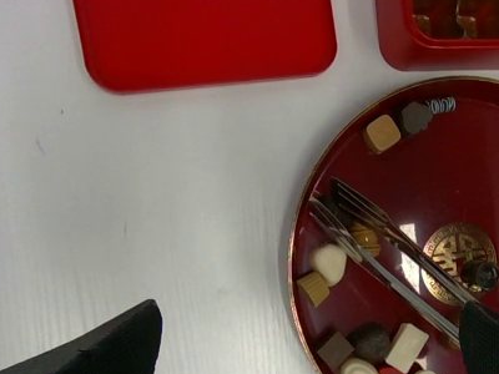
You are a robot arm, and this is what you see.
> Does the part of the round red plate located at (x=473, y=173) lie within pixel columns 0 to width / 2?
no
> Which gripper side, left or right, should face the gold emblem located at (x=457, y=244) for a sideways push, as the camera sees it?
right
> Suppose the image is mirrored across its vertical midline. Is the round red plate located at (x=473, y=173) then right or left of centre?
left
